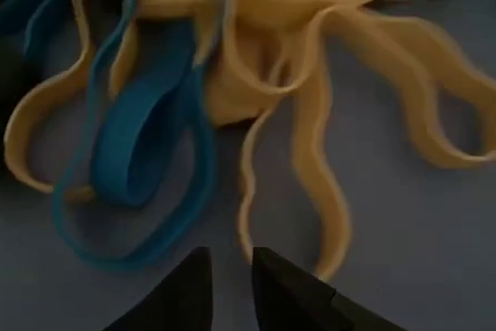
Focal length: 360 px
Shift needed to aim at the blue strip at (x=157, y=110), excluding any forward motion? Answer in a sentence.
It needs 2.7cm to the left and 4.0cm up.
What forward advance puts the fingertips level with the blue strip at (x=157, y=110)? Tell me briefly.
Estimated 4.5cm.
